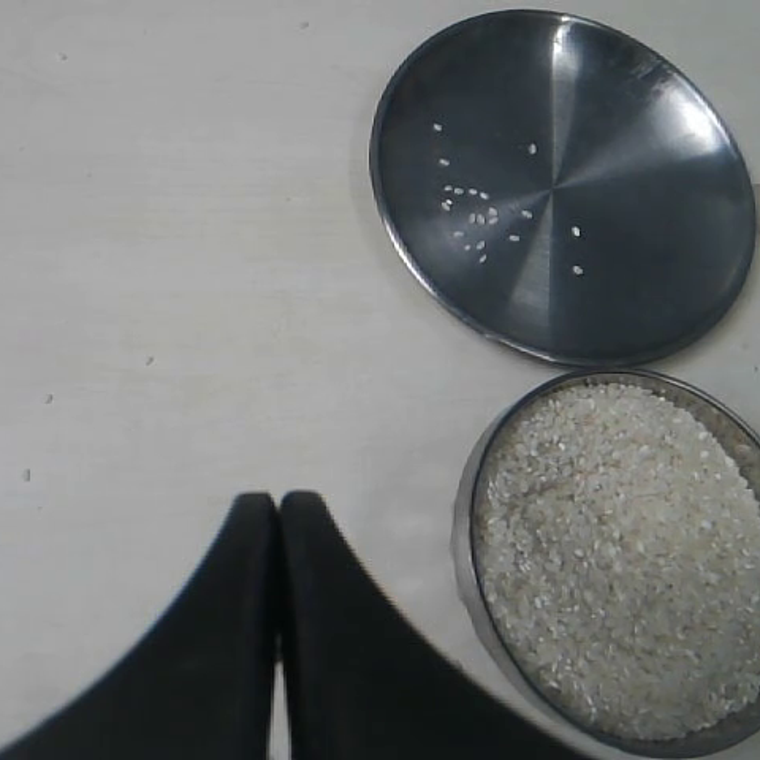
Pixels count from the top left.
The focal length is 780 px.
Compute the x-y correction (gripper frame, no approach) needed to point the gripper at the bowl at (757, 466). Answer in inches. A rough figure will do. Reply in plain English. Aligning the claw with the bowl at (757, 466) in the tool frame takes 8 inches right and 3 inches down.
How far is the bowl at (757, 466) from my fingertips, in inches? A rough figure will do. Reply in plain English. The distance from the fingertips to the bowl at (757, 466) is 11 inches.
